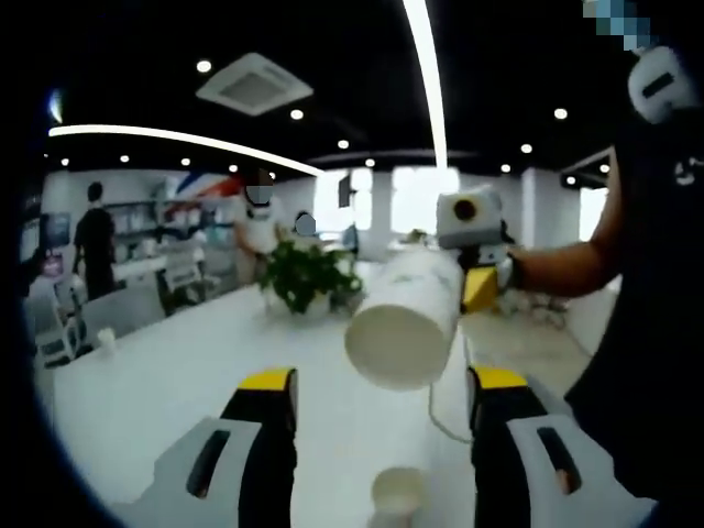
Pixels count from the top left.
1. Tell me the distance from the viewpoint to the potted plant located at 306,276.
Around 761 mm.
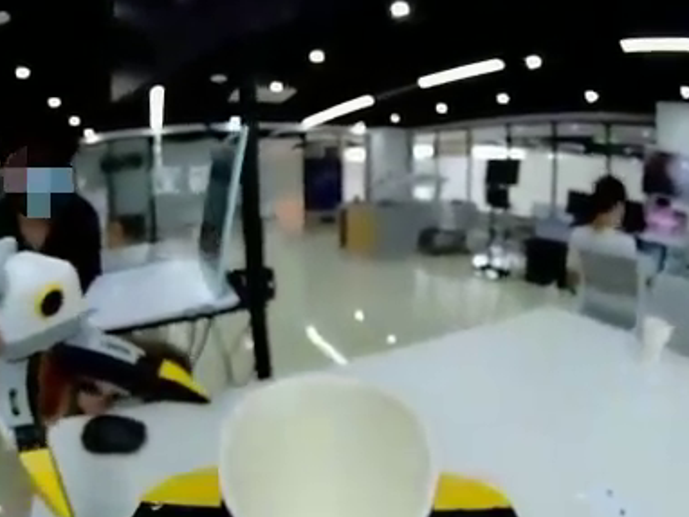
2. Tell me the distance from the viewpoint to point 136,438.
Around 388 mm.
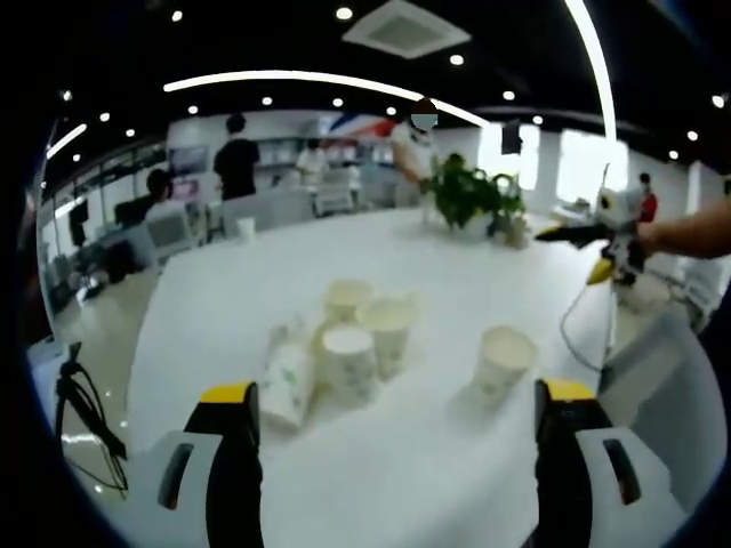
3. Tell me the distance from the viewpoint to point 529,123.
Around 4037 mm.
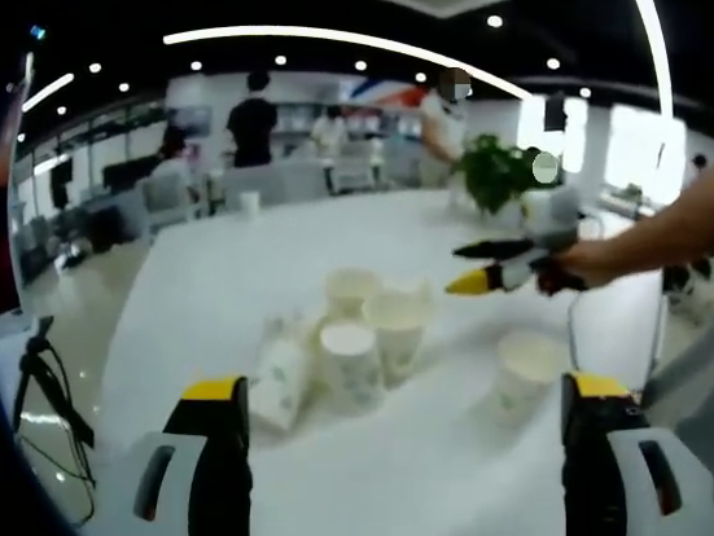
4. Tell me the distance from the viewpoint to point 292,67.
Around 4077 mm.
